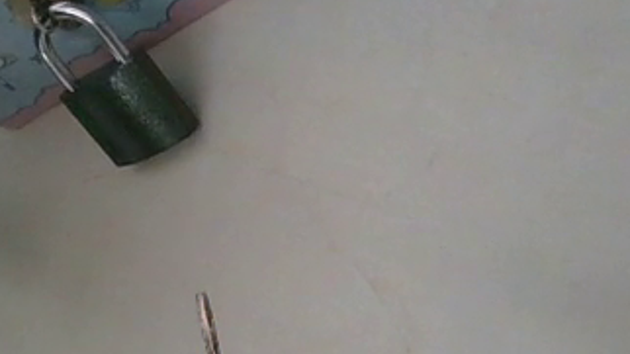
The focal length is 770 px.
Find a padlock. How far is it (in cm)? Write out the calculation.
Location: (126, 102)
Edge pixels: (45, 9), (166, 150)
Size in pixels = sqrt((166 - 45)^2 + (150 - 9)^2) = 186 px
Physical size ≈ 5.0 cm
Depth = focal length * physical size / size in pixels = 770 * 5.0 / 186 = 20.7 cm
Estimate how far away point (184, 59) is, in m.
0.236
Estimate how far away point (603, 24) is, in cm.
16.0
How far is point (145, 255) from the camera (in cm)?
24.0
